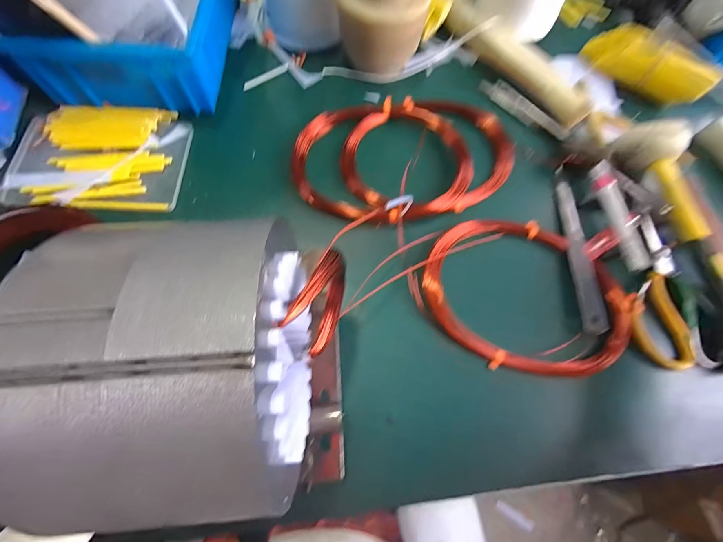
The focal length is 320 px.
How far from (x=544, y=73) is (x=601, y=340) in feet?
1.11

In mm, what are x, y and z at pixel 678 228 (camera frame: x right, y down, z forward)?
(361, -49, 362)

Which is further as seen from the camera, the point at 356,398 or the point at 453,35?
the point at 453,35

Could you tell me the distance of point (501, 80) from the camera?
435 millimetres

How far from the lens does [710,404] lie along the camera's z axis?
31.3 cm

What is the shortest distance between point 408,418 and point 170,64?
43.9cm

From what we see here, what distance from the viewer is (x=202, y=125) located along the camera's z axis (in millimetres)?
394

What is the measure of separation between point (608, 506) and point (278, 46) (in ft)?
4.75

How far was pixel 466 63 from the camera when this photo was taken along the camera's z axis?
0.46 metres

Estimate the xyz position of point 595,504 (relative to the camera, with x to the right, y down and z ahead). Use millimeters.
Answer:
(728, 727, 991)

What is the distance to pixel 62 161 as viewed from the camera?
0.36 m

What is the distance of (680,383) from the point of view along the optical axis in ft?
1.13

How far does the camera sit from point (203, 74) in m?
0.37

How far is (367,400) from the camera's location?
30.0 cm

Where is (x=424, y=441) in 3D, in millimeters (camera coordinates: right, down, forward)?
(57, 155, 289)

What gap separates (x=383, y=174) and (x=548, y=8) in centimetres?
34.5

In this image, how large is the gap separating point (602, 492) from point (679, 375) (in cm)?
97.4

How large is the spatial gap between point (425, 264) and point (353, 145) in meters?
0.17

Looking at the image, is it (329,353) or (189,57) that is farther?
(189,57)

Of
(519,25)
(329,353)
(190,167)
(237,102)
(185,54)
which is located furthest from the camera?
(519,25)

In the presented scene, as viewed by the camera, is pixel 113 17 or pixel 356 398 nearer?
pixel 356 398

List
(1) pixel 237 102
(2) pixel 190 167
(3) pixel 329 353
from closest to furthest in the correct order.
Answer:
(3) pixel 329 353 → (2) pixel 190 167 → (1) pixel 237 102

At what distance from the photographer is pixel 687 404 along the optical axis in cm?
32.7
